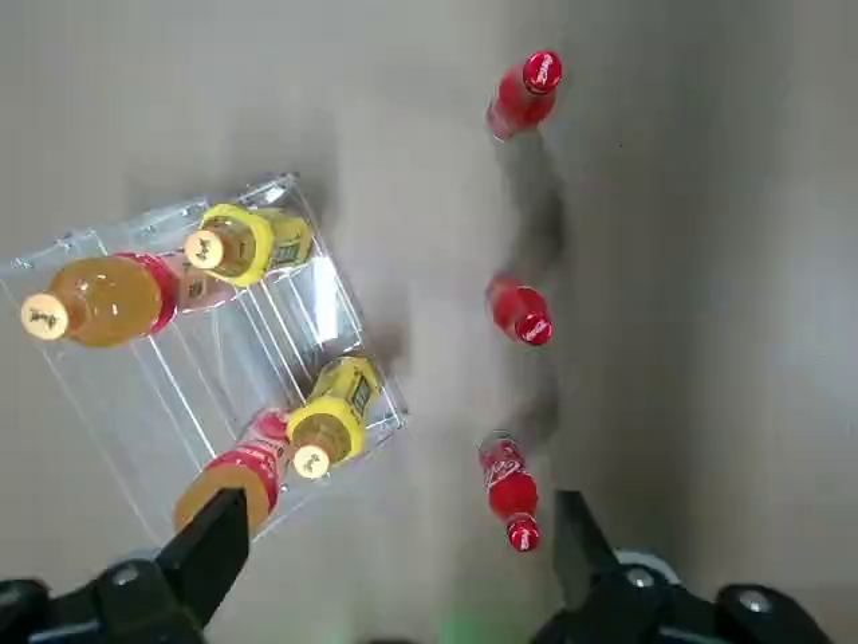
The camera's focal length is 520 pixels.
(1) how much sideways and how much vertical for the gripper to target the bottle at (523, 103)
[centimetres] A rough figure will do.
Solution: right: 8, then up: 20
(2) How far must the end effector move forward until its tips are level with the bottle at (523, 103), in centimetres? A rough figure will do. Number only.
Solution: 30
